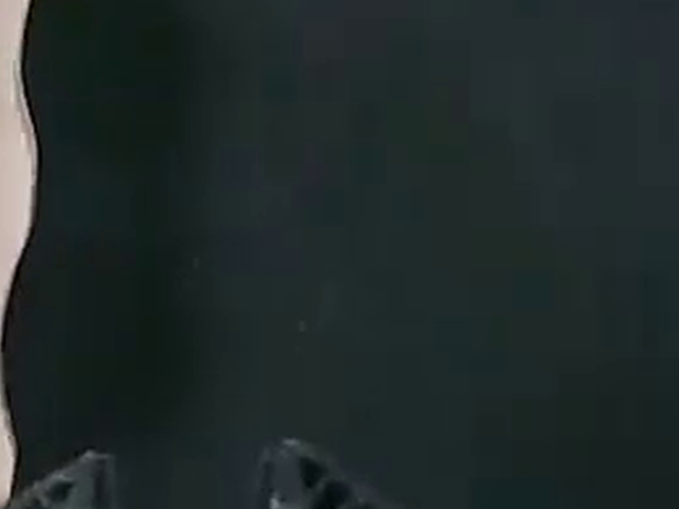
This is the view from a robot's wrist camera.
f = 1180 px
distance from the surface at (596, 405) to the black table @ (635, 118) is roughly 6.9cm
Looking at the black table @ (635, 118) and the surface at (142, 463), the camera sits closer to the surface at (142, 463).
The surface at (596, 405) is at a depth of 25.6cm.
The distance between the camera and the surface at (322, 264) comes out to 26.1cm.
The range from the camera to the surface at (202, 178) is 26.5cm.
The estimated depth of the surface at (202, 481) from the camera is 24.1cm.
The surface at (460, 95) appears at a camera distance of 28.0cm.
